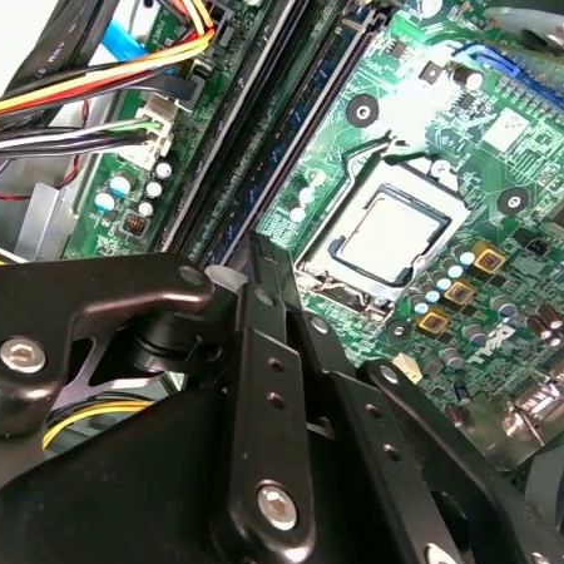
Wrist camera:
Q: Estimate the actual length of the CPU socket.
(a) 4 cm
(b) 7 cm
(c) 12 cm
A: b
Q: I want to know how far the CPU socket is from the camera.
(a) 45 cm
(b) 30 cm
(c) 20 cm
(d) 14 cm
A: c
